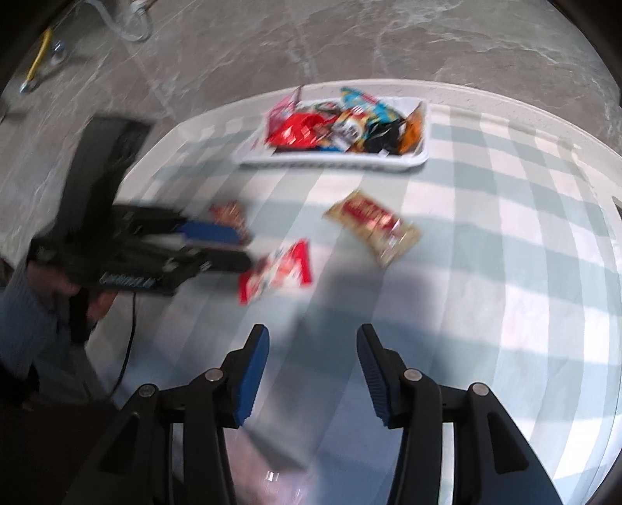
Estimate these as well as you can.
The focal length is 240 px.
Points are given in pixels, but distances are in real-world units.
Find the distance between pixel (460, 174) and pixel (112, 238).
distance from pixel (460, 174) to pixel (112, 238) is roughly 33.6 cm
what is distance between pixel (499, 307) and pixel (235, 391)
Going straight from pixel (499, 307) to pixel (235, 391) covers 19.0 cm.
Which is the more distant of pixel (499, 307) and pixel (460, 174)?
For pixel (499, 307) versus pixel (460, 174), the deeper object is pixel (460, 174).
